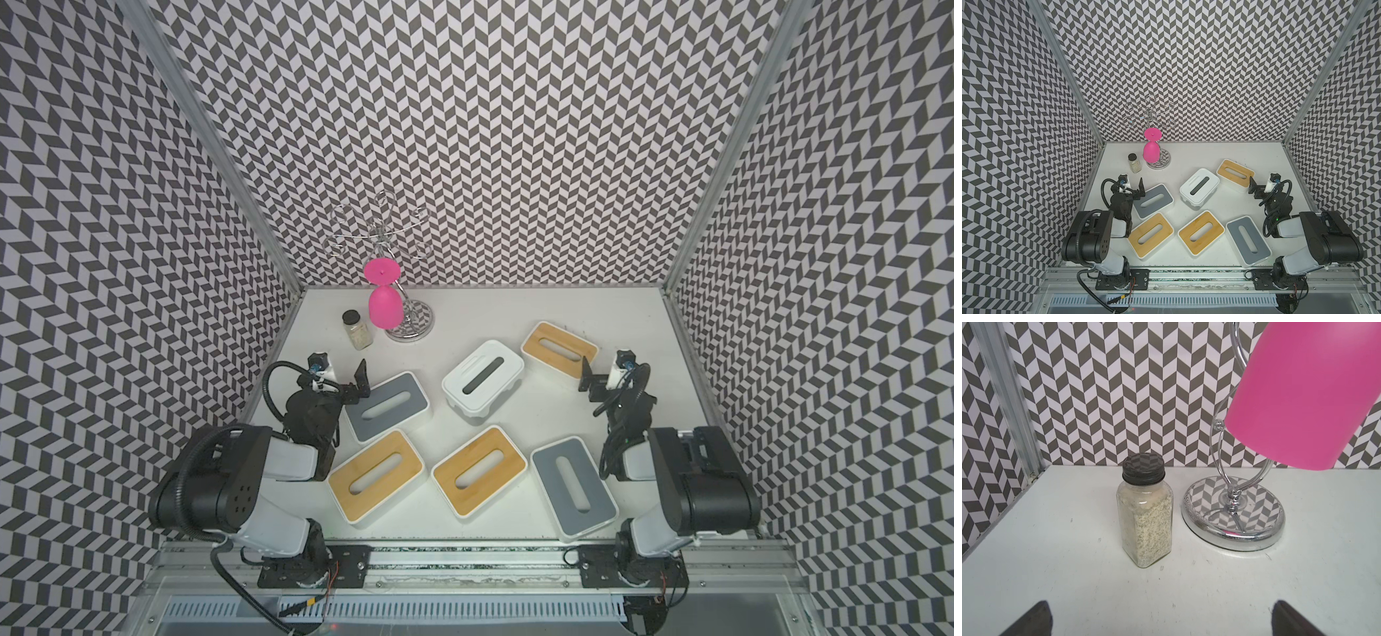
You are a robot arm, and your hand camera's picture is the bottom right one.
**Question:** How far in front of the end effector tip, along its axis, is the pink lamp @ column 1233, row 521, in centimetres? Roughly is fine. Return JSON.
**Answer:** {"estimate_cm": 17}

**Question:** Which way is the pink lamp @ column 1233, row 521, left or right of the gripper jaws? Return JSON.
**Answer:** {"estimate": "right"}

